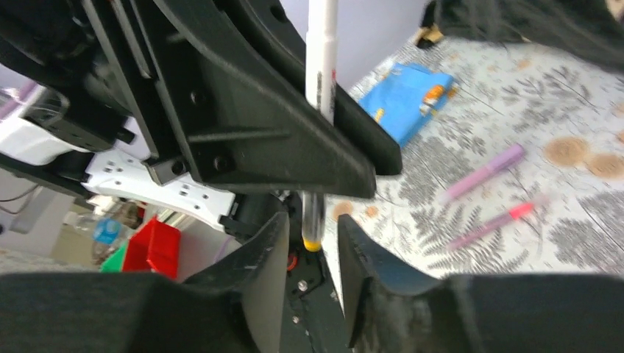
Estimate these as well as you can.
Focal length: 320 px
gripper advance to level with the lilac pen at column 510, row 157 = 18.1 centimeters
